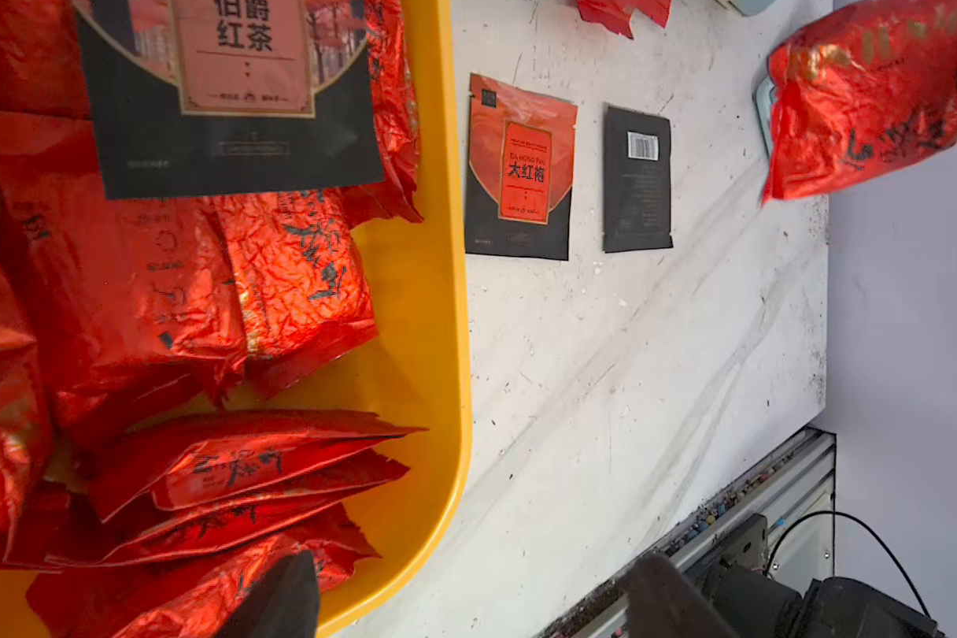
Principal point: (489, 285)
Input: Estimate the black Earl Grey sachet's position minus the fingertip point, component-wise along the camera axes x right, y down, z forward, in cm.
Output: (-7.4, -11.7, 5.5)
